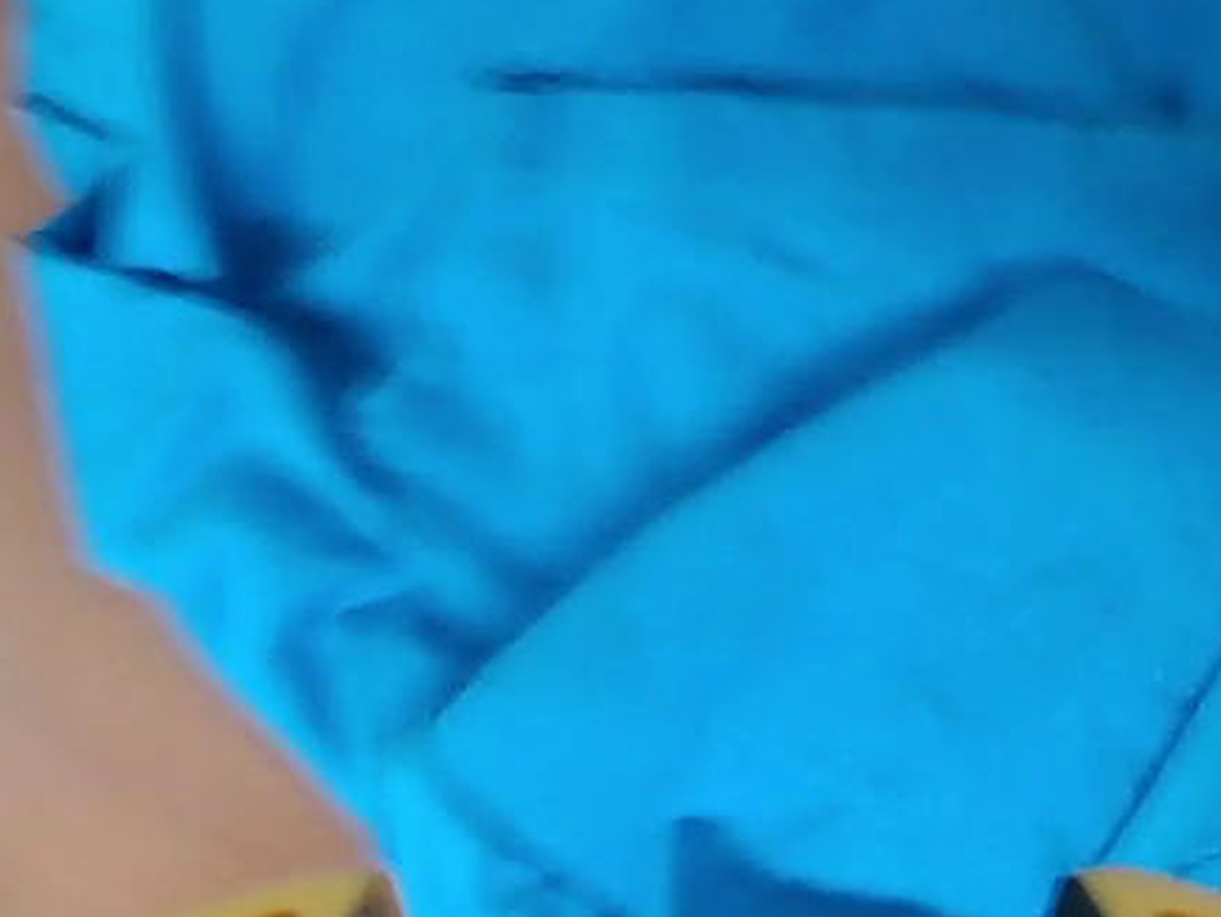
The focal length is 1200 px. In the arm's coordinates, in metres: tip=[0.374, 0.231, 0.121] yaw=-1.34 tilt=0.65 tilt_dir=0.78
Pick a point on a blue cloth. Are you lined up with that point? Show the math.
Blue cloth: pixel (842, 220)
Spot straight below the gripper: (991, 664)
Offset right in the picture ~ -0.026 m
Offset up in the picture ~ 0.071 m
Picture right, in the arm's axes = (cos(yaw), sin(yaw)) = (cos(-1.34), sin(-1.34)) = (0.229, -0.973)
Picture up, in the arm's axes = (-sin(yaw), cos(yaw)) = (0.973, 0.229)
Move = offset right * picture right + offset up * picture up = -0.026 * (0.229, -0.973) + 0.071 * (0.973, 0.229) = (0.063, 0.042) m
Target = tip + move = (0.374, 0.231) + (0.063, 0.042) = (0.437, 0.273) m
Distance to move = sqrt(0.063**2 + 0.042**2) = 0.076 m
Lined up (within 0.02 m)? 0.076 >= 0.02, so no
